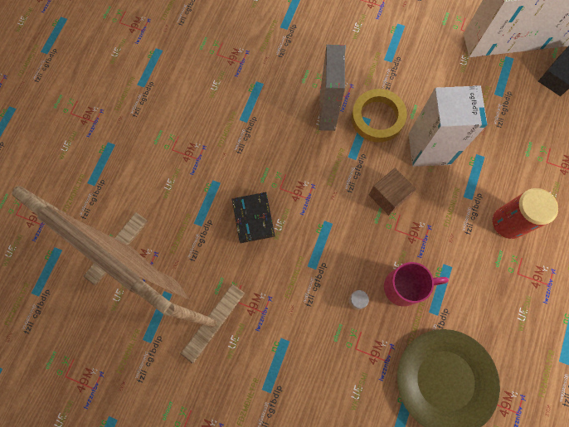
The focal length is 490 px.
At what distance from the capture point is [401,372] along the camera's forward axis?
0.881 metres

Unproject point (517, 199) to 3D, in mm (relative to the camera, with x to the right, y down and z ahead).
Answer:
(410, -25, 872)

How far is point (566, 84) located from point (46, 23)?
113.3 cm

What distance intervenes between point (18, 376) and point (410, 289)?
2.474ft

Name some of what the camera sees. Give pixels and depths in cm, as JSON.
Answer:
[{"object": "block", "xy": [565, 70], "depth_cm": 100.9}, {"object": "box", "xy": [332, 86], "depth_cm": 85.4}, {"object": "cylinder", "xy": [358, 299], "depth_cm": 90.0}]

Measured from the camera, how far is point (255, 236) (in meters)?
0.937

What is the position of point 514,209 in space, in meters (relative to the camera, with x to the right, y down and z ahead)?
(0.405, -0.008, 0.872)

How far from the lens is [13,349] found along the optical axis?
90.6 centimetres

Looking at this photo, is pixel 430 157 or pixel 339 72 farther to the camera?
pixel 430 157

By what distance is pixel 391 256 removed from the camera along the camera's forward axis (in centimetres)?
95.2

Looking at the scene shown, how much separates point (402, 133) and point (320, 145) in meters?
0.172

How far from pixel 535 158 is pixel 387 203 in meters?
0.334

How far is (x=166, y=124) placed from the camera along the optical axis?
3.370ft

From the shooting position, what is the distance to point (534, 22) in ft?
3.184

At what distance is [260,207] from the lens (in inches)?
37.47

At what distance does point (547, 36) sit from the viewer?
1.025 metres
